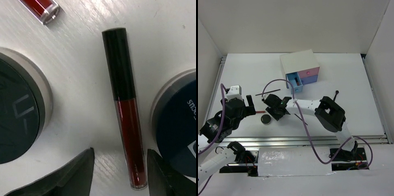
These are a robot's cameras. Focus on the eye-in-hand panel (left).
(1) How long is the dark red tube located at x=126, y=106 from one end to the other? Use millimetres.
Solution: Somewhere around 105 mm.
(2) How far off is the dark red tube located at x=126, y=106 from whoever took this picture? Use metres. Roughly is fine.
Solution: 0.13 m from the camera.
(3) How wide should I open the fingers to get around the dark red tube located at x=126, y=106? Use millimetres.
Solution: Around 13 mm, I'd say.
